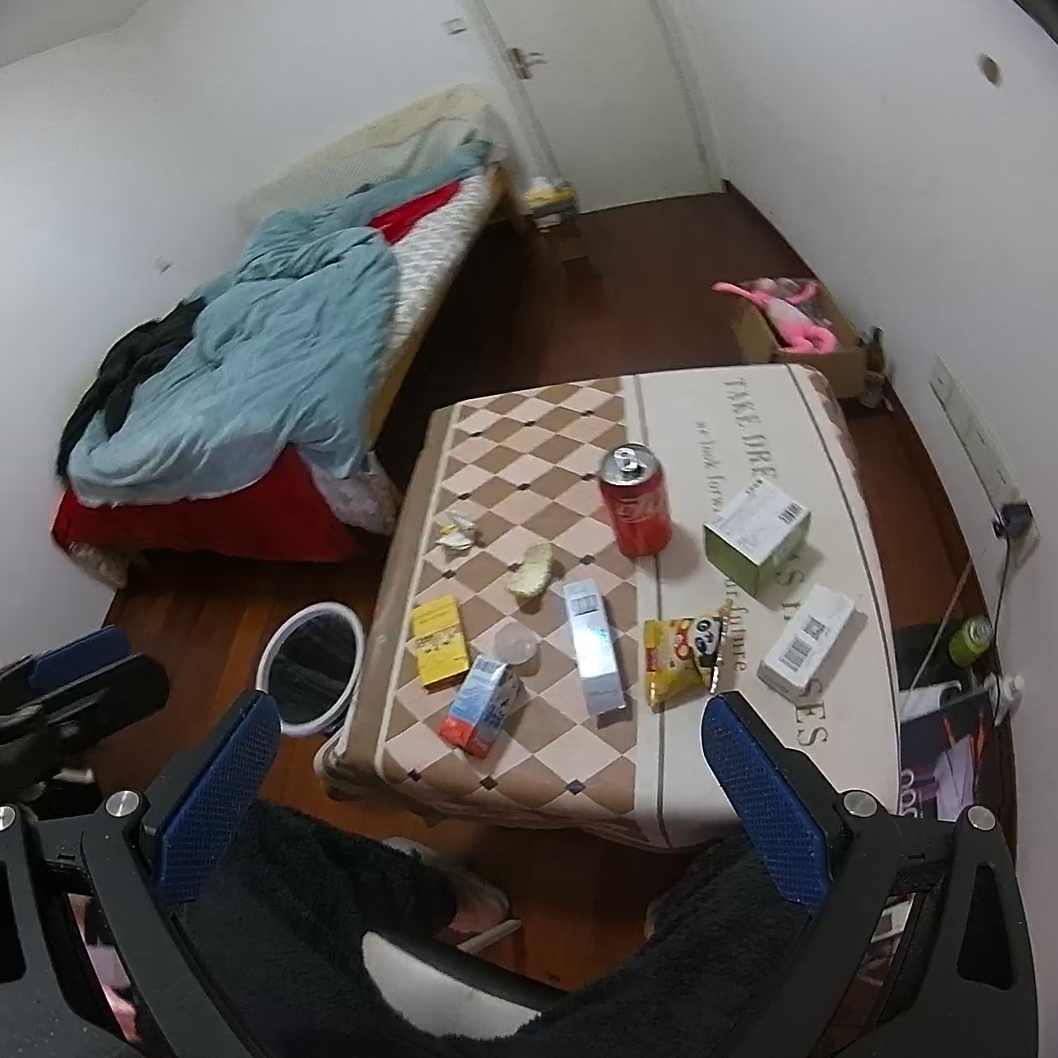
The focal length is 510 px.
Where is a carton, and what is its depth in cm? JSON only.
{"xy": [483, 704], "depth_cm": 44.0}
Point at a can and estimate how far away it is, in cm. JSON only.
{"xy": [635, 501], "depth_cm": 44.5}
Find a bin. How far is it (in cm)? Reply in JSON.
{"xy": [311, 668], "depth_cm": 96.0}
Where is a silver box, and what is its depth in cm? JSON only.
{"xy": [592, 645], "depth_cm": 44.8}
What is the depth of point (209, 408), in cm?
92.6
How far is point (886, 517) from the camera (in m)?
0.832
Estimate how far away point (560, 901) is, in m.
0.696
